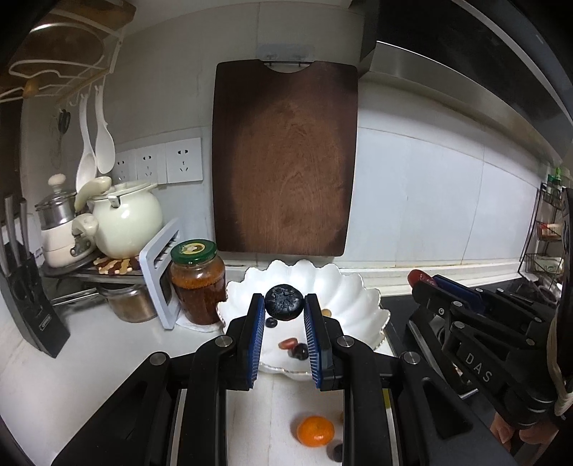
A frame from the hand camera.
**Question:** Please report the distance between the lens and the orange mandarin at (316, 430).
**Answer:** The depth is 0.184 m.

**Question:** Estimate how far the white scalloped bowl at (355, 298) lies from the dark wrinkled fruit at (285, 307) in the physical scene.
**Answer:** They're about 0.340 m apart.

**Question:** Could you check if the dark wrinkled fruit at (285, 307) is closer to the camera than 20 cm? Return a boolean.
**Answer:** true

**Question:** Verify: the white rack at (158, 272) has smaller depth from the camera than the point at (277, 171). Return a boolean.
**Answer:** true

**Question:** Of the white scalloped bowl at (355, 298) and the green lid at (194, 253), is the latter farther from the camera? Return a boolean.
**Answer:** false

